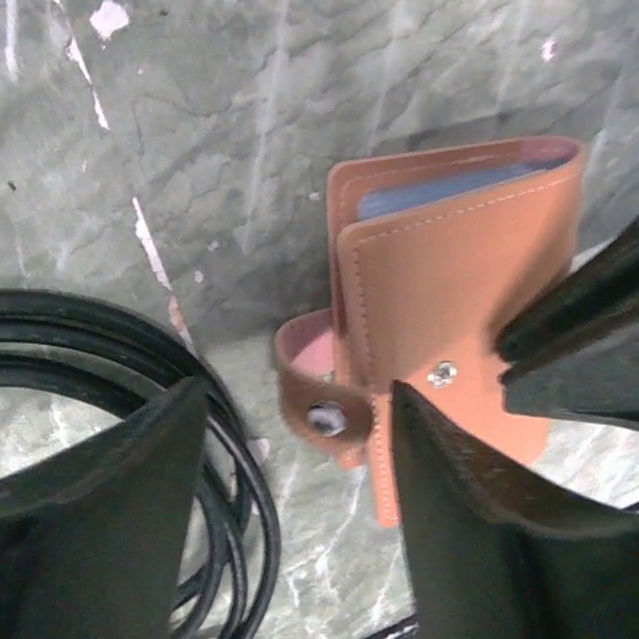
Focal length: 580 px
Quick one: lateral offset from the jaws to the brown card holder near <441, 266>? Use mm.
36 millimetres to the right
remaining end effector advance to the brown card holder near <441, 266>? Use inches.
approximately 0.8 inches
